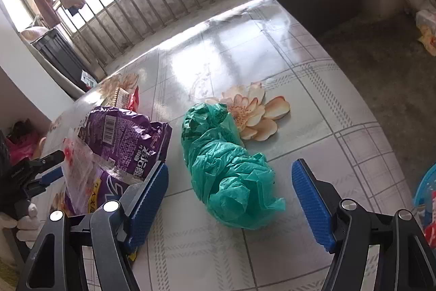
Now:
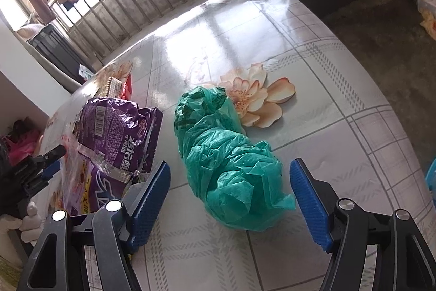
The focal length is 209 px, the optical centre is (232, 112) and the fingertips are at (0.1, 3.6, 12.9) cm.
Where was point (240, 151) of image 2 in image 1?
[239, 161]
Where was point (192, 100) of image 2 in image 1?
[198, 115]
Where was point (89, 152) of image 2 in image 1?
[96, 157]
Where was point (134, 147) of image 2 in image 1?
[148, 157]
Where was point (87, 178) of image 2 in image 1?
[96, 182]
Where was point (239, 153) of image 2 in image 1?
[238, 162]
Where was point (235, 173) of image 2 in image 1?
[234, 179]
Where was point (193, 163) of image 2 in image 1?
[198, 170]
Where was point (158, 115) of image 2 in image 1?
[169, 129]
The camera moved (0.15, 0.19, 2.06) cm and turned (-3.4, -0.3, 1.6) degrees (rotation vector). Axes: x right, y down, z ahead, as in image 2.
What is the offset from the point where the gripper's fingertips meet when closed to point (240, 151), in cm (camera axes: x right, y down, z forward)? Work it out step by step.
In image 1: (239, 161)
Lens distortion: small
Without the rotation = (239, 161) rotated by (3.4, 0.3, -1.6) degrees = (241, 148)
Shift in y = 148 − 151 = -3 px, too small to triangulate
Estimated depth ≈ 11.3 cm
Right of the camera = (x − centre x) × depth / focal length = (240 − 232) × 11.3 / 209 = 0.4 cm
Down from the camera = (y − centre y) × depth / focal length = (151 − 112) × 11.3 / 209 = 2.1 cm
Offset = (right, down, depth) − fingertips = (0.4, 2.1, 11.3) − (0.1, 3.6, 12.9) = (0.3, -1.5, -1.6) cm
Is that point where the fingertips would close? no
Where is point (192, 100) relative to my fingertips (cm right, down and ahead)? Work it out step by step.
In image 1: (198, 115)
Lens distortion: small
Without the rotation = (198, 115) rotated by (3.4, 0.3, -1.6) degrees = (199, 104)
Shift in x = 199 − 192 = 7 px, too small to triangulate
Estimated depth ≈ 14.6 cm
Right of the camera = (x − centre x) × depth / focal length = (192 − 232) × 14.6 / 209 = -2.8 cm
Down from the camera = (y − centre y) × depth / focal length = (100 − 112) × 14.6 / 209 = -0.8 cm
Offset = (right, down, depth) − fingertips = (-2.8, -0.8, 14.6) − (0.1, 3.6, 12.9) = (-2.9, -4.4, 1.7) cm
Is that point where the fingertips would close? no
